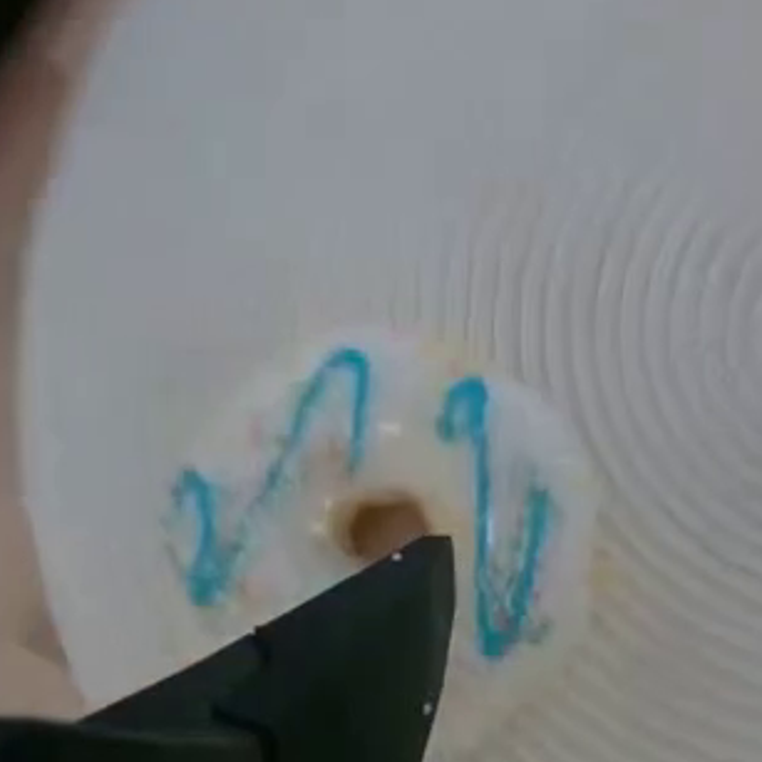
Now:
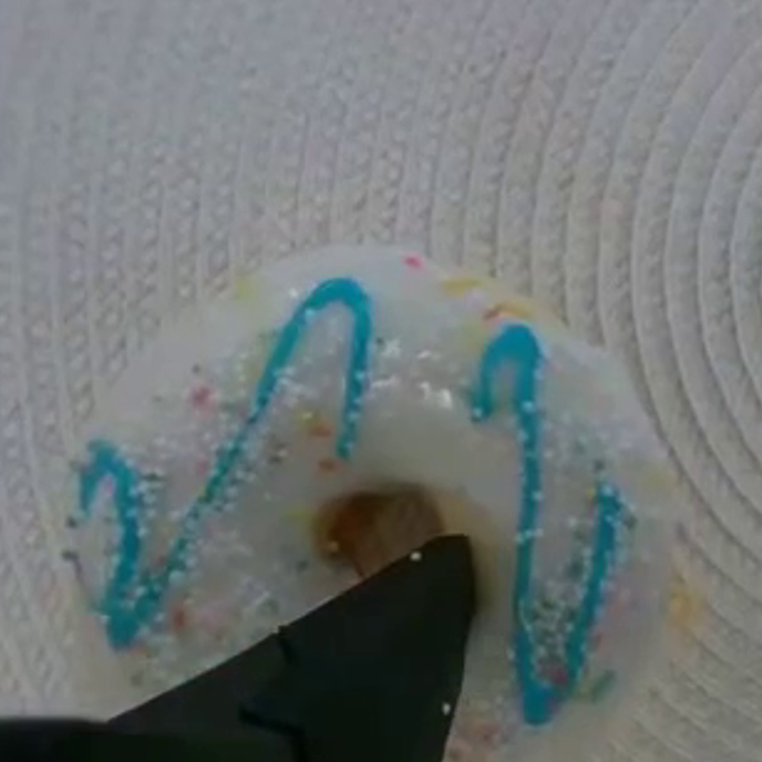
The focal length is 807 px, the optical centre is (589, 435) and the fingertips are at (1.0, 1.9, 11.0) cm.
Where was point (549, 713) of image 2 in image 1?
[503, 653]
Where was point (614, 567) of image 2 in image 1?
[546, 543]
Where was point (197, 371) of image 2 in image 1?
[252, 414]
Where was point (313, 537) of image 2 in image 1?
[333, 529]
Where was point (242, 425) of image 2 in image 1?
[282, 451]
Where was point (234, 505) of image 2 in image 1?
[278, 507]
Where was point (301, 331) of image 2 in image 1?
[321, 385]
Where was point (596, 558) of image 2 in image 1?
[531, 537]
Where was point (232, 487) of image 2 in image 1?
[276, 494]
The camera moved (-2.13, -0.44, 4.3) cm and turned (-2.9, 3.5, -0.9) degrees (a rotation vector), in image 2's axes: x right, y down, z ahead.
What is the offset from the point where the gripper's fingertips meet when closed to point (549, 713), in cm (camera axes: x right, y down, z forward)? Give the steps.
In image 1: (503, 653)
Lens distortion: small
With the camera's turn undone = (503, 653) rotated by (2.9, -3.5, 0.9) degrees = (451, 610)
Parallax in y = 610 − 713 = -103 px
Pixels from centre = 610 − 435 = 175 px
Depth = (focal length × move down − pixels from centre × move ahead) / parallax = (807 × (-0.44) − 175 × 4.3) / (-103) = (-355.08 − 752.5) / (-103) = -1107.58 / (-103) = 10.8 cm
Right of the camera = (x − centre x) × depth / focal length = (549 − 589) × 10.8 / 807 = -0.5 cm
Down from the camera = (y − centre y) × depth / focal length = (713 − 435) × 10.8 / 807 = 3.7 cm
From the fingertips = (right, down, depth) − fingertips = (-0.5, 3.7, 10.8) − (1.0, 1.9, 11.0) = (-1.5, 1.8, -0.2) cm
Between the fingers? maybe
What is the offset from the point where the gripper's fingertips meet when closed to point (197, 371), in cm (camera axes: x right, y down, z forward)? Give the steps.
In image 1: (252, 414)
Lens distortion: small
With the camera's turn undone = (252, 414) rotated by (2.9, -3.5, 0.9) degrees = (192, 366)
Parallax in x = 192 − 197 = -5 px, too small to triangulate
Depth by eye ≈ 9.6 cm
Right of the camera = (x − centre x) × depth / focal length = (197 − 589) × 9.6 / 807 = -4.7 cm
Down from the camera = (y − centre y) × depth / focal length = (371 − 435) × 9.6 / 807 = -0.8 cm
From the fingertips = (right, down, depth) − fingertips = (-4.7, -0.8, 9.6) − (1.0, 1.9, 11.0) = (-5.7, -2.7, -1.4) cm
Between the fingers? no
